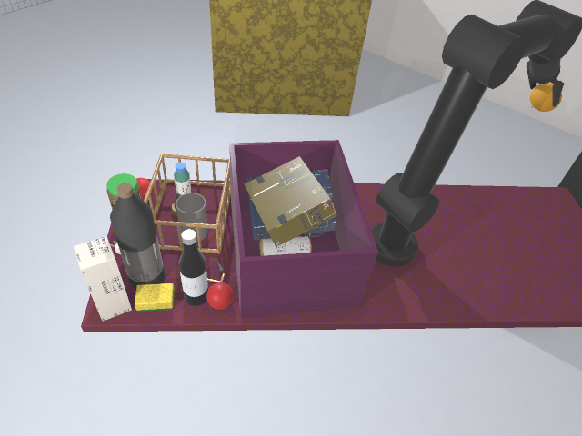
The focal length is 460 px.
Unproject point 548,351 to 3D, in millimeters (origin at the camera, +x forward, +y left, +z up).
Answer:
(1962, -1106, -571)

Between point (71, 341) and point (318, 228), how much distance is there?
122.7 centimetres

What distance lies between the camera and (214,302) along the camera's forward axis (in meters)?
1.083

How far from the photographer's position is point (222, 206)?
1209 mm

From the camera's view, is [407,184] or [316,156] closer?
[407,184]

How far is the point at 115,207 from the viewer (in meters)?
0.966

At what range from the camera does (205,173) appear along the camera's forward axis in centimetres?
257.8

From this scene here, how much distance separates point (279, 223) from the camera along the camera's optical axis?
1016mm

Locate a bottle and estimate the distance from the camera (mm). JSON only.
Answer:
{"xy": [193, 271], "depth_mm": 1021}

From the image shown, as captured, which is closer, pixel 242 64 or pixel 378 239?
pixel 378 239

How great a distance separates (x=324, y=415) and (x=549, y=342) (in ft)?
3.478

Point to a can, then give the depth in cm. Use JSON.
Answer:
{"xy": [285, 248], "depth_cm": 120.6}

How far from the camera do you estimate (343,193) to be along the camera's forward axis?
120.9cm

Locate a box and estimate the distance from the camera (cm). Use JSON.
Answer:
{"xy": [103, 277], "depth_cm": 97.5}

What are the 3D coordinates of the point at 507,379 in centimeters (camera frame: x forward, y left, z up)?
(185.8, -88.1, -65.6)

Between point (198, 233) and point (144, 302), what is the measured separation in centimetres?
21.8

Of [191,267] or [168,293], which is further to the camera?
[168,293]

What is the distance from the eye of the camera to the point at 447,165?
279.2 cm

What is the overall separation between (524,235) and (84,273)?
47.55 inches

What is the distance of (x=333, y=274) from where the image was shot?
1.034 meters
